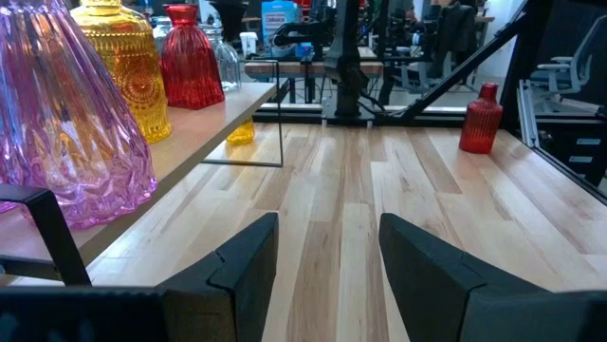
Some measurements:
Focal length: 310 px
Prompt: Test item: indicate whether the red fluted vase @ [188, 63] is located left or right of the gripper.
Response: left

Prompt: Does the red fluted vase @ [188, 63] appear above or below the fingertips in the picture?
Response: above

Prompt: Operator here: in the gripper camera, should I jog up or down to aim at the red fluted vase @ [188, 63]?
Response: up

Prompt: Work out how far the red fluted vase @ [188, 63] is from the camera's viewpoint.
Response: 0.345 m

